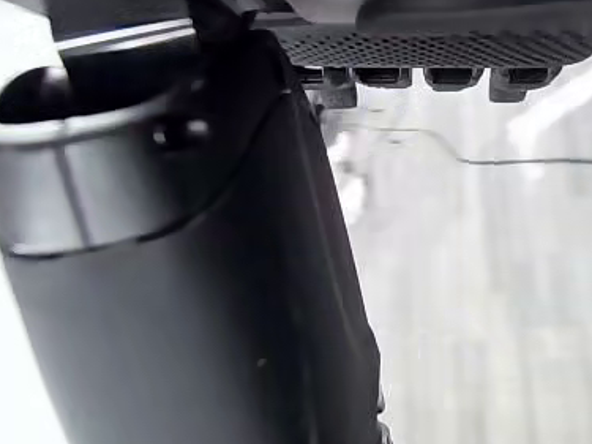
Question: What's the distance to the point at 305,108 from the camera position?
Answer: The point at 305,108 lies at roughly 68 mm from the camera.

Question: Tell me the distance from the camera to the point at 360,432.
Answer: The distance from the camera to the point at 360,432 is 77 mm.

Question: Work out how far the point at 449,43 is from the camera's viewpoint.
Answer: The z-distance from the camera to the point at 449,43 is 70 mm.

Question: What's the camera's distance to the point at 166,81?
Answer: The scene depth at the point at 166,81 is 52 mm.

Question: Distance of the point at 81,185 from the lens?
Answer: In this image, the depth of the point at 81,185 is roughly 48 mm.

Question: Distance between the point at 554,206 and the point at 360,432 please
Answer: Straight-line distance, the point at 554,206 to the point at 360,432: 840 mm.

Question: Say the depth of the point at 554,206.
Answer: The point at 554,206 appears at a camera distance of 785 mm.

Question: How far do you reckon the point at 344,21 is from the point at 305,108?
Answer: Going straight from the point at 344,21 to the point at 305,108 covers 13 mm.

